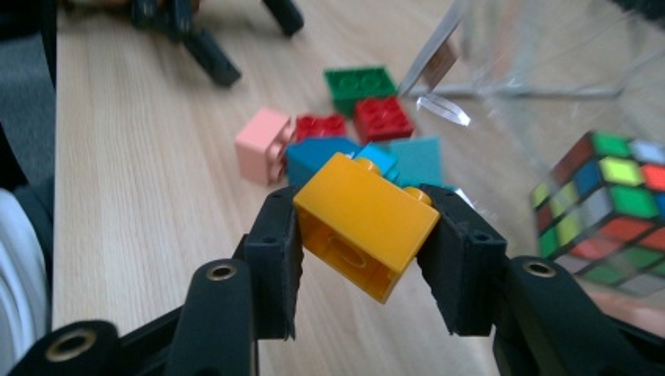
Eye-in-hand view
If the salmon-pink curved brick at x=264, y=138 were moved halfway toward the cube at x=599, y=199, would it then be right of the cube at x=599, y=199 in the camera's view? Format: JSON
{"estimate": "no"}

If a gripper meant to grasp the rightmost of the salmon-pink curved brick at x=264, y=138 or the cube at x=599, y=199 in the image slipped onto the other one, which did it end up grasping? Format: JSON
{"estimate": "the salmon-pink curved brick"}

